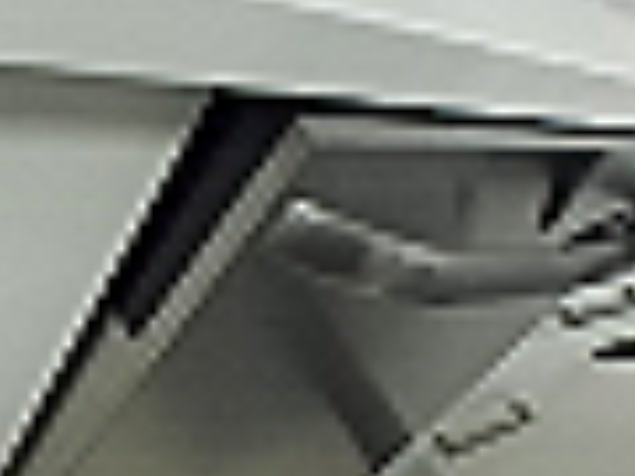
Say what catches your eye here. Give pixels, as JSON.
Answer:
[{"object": "built-in stainless-steel-fronted dishwasher", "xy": [185, 460]}]

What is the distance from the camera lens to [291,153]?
440 mm

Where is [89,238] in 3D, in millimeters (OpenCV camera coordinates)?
(-103, 0, 426)

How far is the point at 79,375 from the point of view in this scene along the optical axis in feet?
1.640

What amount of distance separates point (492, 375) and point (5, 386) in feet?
2.496

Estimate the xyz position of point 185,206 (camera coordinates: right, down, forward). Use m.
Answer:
(-0.063, -0.015, 0.456)

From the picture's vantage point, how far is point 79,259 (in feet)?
1.413

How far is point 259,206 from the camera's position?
45.4 cm

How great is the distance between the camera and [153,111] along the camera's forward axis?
0.397 metres

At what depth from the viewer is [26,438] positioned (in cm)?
53.7

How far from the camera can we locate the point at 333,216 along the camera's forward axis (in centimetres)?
49.4

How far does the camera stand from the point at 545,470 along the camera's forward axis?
1.488 meters
